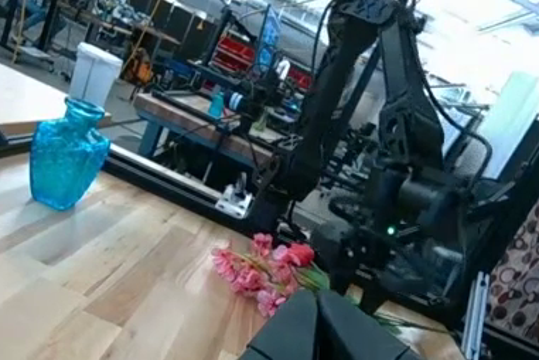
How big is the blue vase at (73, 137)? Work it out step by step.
True size ≈ 12.9 cm
Edges: (44, 202), (89, 102)
Apparent size = √((89 - 44)² + (202 - 102)²) = 110 px
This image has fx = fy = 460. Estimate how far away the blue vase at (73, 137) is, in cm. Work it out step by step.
Depth = focal length × true size / apparent size = 460 × 12.9 / 110 = 53.9 cm
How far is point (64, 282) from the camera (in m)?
0.424
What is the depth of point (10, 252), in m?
0.427
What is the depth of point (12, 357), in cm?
31.8
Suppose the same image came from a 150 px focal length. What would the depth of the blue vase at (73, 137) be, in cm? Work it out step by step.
Depth = focal length × true size / apparent size = 150 × 12.9 / 110 = 17.6 cm
